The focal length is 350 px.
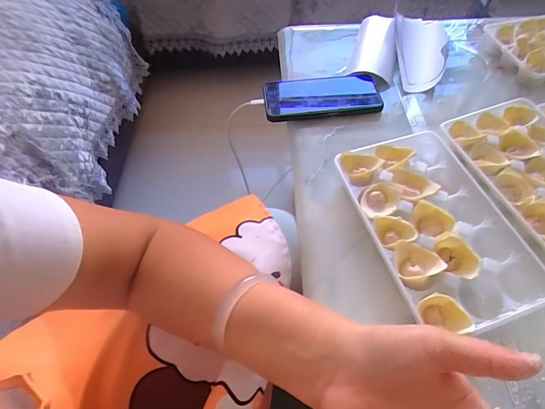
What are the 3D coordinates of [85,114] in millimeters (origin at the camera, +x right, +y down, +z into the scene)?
(-388, -188, 761)

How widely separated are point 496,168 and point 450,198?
68mm

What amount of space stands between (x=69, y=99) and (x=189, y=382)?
625mm

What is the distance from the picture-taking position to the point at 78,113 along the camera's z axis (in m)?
0.74

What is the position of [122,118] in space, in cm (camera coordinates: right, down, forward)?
(-38.2, -22.0, 92.8)

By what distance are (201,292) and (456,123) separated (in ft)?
1.19

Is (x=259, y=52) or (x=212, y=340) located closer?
(x=212, y=340)

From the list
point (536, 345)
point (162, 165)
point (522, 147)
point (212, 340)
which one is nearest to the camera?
point (212, 340)

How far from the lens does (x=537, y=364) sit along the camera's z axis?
0.17 m

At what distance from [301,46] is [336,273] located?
0.39 meters

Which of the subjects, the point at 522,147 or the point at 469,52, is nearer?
the point at 522,147

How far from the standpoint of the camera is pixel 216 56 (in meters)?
1.23

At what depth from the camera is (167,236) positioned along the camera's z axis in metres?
0.32

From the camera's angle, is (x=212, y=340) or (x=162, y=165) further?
(x=162, y=165)

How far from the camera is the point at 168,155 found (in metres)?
1.38

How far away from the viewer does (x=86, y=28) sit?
2.723ft

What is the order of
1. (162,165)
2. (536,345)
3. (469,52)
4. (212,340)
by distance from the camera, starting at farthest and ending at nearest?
(162,165) > (469,52) > (536,345) > (212,340)

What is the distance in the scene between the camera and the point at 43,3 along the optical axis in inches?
30.25

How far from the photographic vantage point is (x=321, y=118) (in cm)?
46.8

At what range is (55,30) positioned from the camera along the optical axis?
761mm

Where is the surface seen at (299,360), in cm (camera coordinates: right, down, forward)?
(1.8, 10.1, 22.5)

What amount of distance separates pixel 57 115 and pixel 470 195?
2.320ft

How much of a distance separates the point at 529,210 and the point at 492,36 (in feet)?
1.20
